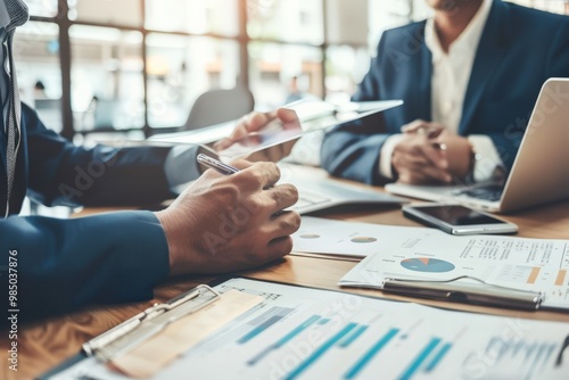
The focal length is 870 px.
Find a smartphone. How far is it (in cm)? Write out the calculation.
Pixel: (458, 219)
Edges: (402, 208), (517, 229)
Size in pixels = √((517 - 402)² + (229 - 208)²) = 117 px
True size ≈ 13.5 cm
Distance = focal length · true size / size in pixels = 870 · 13.5 / 117 = 100.4 cm
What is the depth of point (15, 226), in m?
0.780
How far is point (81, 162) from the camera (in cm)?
126.3
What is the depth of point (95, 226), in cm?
80.0
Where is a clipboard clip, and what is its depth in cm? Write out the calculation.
Pixel: (466, 292)
Edges: (384, 283), (543, 299)
Size in pixels = √((543 - 384)² + (299 - 283)²) = 160 px
True size ≈ 13.9 cm
Distance = focal length · true size / size in pixels = 870 · 13.9 / 160 = 75.6 cm
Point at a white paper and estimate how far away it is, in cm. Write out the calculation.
Pixel: (306, 123)
Edges: (217, 153), (402, 100)
Size in pixels = √((402 - 217)² + (153 - 100)²) = 192 px
True size ≈ 24.0 cm
Distance = focal length · true size / size in pixels = 870 · 24.0 / 192 = 108.8 cm
